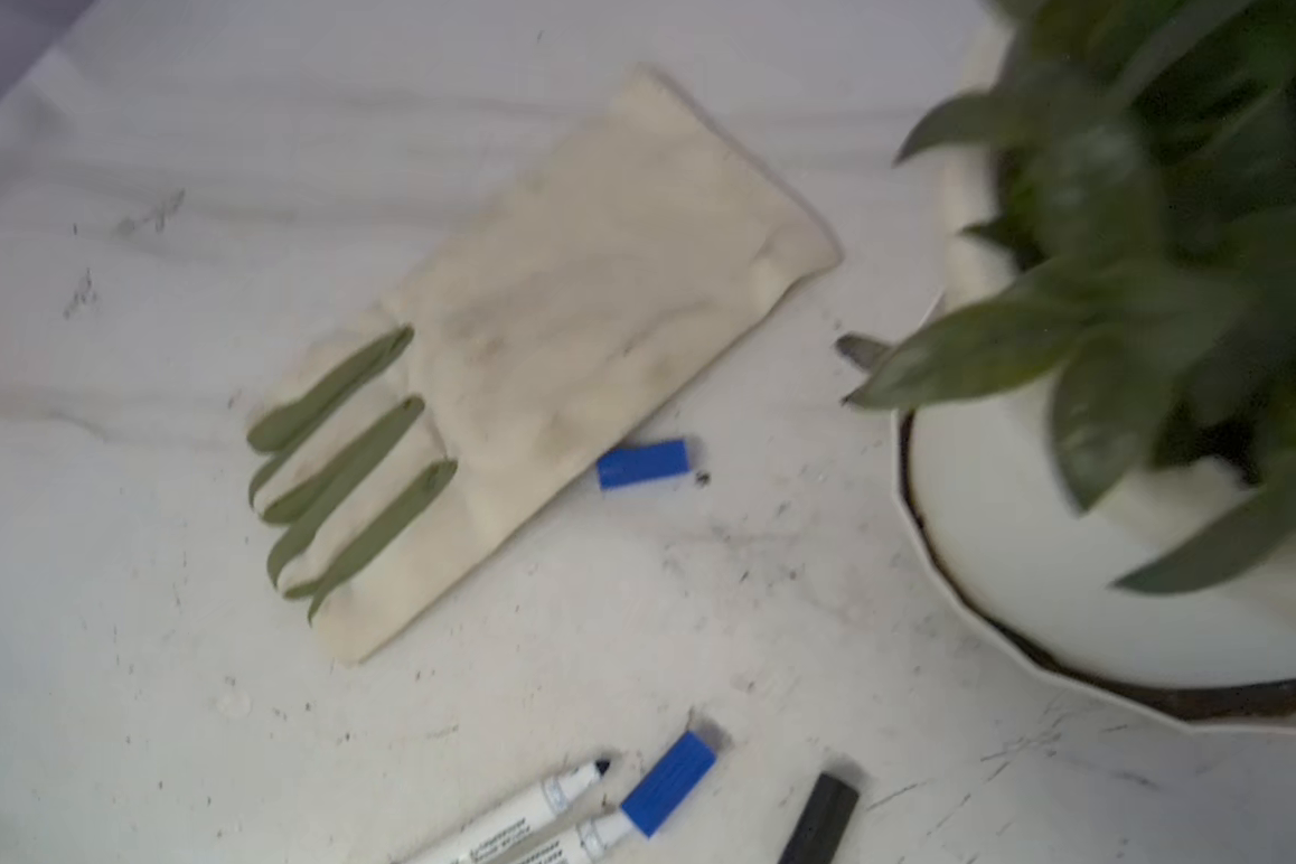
Nearer to camera: the blue-capped white plastic marker pen at column 584, row 845, or the cream glove at column 636, row 253? Format: JSON
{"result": "blue-capped white plastic marker pen"}
How long is the cream glove at column 636, row 253 physically, in cm? No need to be exact. Format: JSON
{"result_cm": 25}
How much distance separates the camera from the blue cap at column 674, row 775, in cm? No need to be exact. Format: JSON
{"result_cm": 25}
Measure how far the blue-capped white plastic marker pen at column 584, row 845 and the cream glove at column 636, row 253 are from each other. Answer in cm. No need to be exact. Format: JSON
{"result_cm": 22}
